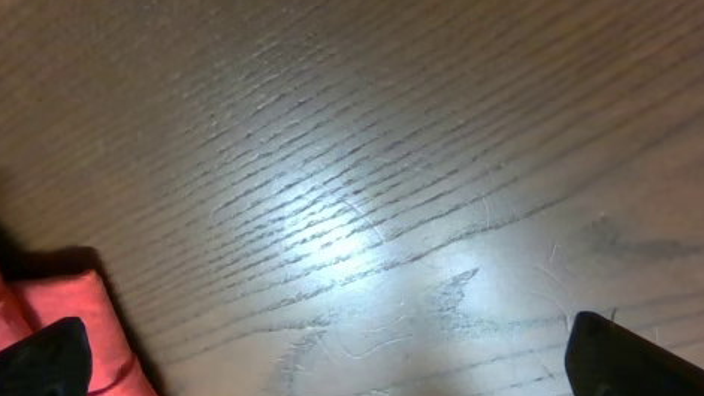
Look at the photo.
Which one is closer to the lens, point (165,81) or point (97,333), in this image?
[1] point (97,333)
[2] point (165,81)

2

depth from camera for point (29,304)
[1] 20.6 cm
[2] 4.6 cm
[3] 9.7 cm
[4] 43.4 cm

1

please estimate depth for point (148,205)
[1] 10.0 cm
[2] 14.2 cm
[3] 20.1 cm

3

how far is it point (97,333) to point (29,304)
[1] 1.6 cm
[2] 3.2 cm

2

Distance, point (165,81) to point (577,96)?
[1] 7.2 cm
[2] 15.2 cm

2

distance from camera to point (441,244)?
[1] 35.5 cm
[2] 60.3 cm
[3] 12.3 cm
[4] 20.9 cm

4

